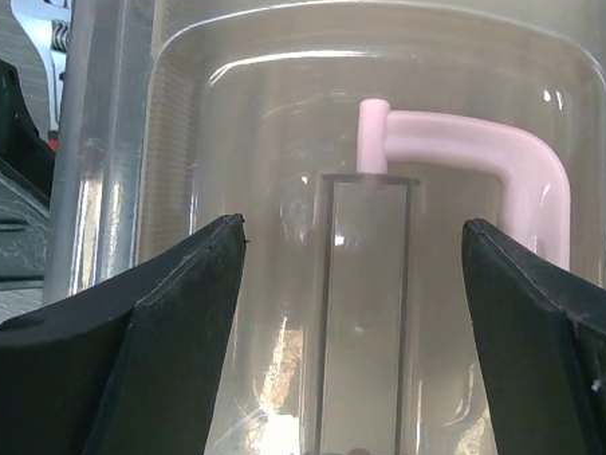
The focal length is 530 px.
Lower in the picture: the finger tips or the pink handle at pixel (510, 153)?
the finger tips
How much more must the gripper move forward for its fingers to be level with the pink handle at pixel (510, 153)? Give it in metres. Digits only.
0.010
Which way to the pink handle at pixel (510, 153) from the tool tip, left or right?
right
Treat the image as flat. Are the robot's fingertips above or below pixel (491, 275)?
above
